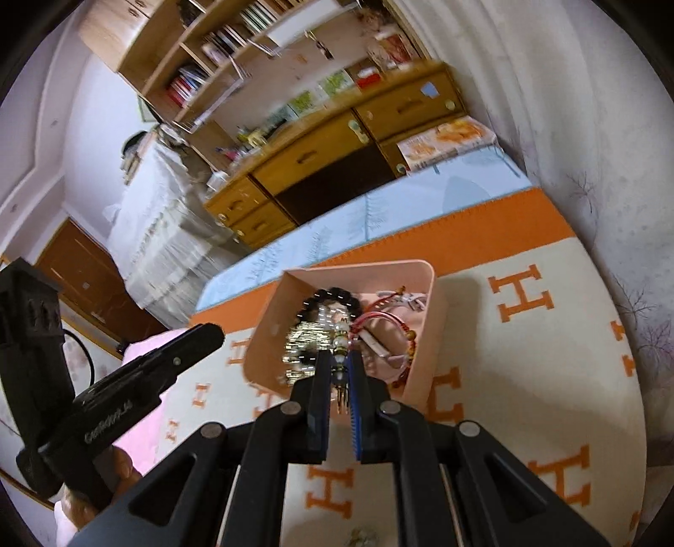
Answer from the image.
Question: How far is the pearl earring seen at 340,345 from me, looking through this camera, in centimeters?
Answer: ~13.5 centimeters

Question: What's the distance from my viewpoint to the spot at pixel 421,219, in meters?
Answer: ~0.281 meters

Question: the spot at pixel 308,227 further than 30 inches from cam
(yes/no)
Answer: no

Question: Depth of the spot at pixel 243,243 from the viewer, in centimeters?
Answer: ~131.0 centimeters

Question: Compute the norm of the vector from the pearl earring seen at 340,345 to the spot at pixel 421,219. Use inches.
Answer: ~8.2 inches

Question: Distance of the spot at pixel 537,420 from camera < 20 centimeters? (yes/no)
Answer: yes

